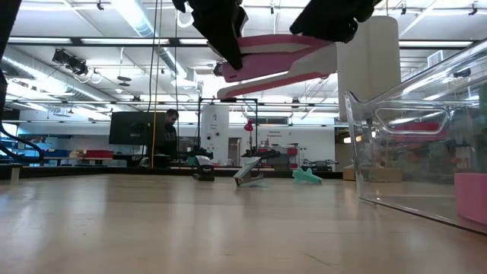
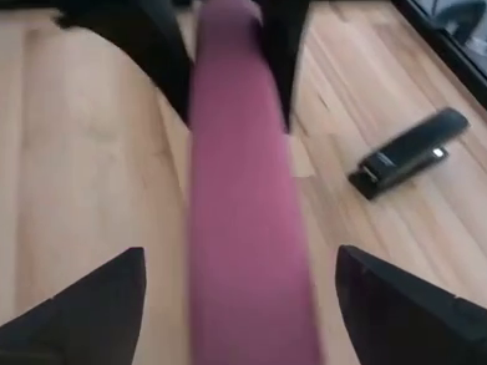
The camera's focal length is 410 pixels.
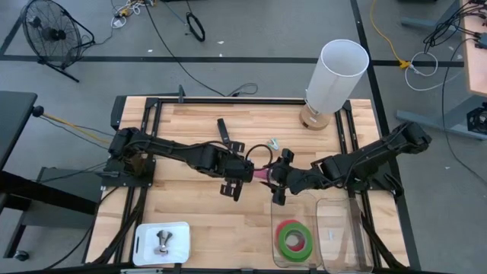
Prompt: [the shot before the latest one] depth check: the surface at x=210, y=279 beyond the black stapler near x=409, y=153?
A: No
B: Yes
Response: A

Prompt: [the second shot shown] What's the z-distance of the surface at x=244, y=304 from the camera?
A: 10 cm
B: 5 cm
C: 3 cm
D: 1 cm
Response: A

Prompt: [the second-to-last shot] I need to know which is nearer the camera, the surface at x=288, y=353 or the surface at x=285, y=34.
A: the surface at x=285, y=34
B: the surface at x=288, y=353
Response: B

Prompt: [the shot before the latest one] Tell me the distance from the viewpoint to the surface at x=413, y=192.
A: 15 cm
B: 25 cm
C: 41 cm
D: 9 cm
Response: C

